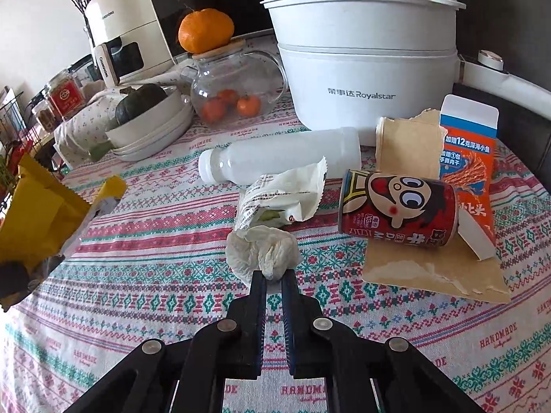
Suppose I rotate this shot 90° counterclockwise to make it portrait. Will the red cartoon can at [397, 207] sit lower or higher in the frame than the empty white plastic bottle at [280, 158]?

higher

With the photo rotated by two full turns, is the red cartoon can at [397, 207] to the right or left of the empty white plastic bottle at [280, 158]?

right

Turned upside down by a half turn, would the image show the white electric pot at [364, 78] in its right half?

no

